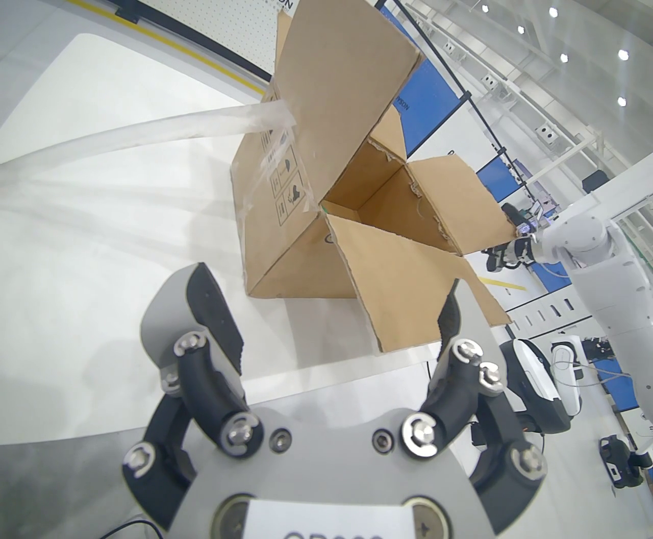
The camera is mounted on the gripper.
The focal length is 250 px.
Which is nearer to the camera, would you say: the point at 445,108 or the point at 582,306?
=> The closer one is the point at 582,306.
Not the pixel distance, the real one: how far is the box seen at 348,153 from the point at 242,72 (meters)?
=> Around 2.49 m, point to point.
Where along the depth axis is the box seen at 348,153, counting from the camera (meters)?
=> Its depth is about 0.17 m.
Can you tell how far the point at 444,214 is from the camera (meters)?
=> 0.44 m, roughly.
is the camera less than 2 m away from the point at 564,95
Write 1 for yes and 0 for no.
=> 0
